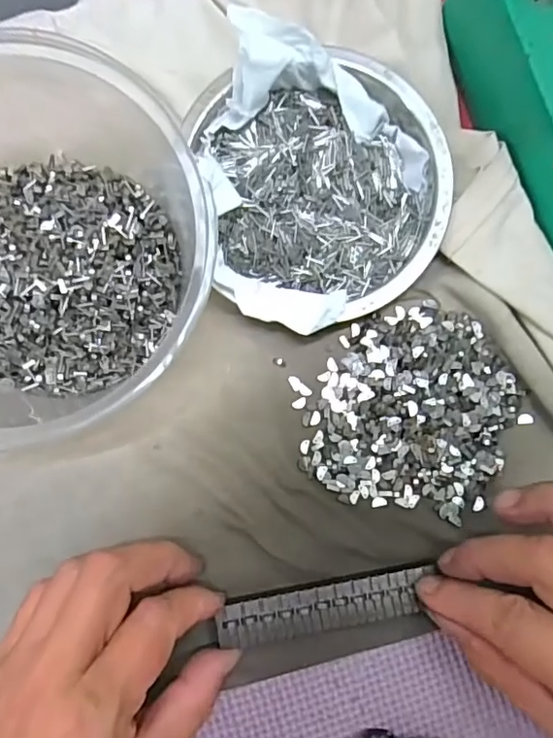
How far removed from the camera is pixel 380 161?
0.261 metres

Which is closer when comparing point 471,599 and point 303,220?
point 471,599

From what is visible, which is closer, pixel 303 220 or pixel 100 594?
pixel 100 594

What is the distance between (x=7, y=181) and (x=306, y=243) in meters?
0.133

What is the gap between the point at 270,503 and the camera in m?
0.248

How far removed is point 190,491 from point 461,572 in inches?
4.61

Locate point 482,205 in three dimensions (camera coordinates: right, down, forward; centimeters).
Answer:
(9.1, -7.2, 24.4)

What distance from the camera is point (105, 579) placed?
19.5cm

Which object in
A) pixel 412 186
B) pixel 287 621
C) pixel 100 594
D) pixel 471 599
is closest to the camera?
pixel 100 594

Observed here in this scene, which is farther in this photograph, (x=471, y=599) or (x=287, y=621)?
(x=287, y=621)

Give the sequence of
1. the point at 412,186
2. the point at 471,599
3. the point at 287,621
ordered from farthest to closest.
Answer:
the point at 412,186
the point at 287,621
the point at 471,599

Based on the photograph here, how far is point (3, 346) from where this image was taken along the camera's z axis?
0.237m

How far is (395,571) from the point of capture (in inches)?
9.61

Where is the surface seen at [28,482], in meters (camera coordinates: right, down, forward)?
(-0.109, 0.050, 0.243)

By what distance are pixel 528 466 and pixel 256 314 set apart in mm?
143

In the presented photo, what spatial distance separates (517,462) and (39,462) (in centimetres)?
21.4

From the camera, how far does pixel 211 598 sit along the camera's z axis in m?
0.227

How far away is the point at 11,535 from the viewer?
24.2 centimetres

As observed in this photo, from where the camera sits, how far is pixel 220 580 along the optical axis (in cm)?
24.5

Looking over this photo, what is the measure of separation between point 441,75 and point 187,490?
231 mm

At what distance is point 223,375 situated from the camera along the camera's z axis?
25.2cm

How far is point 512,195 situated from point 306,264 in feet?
0.311

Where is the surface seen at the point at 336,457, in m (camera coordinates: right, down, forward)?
(0.027, 0.040, 0.250)
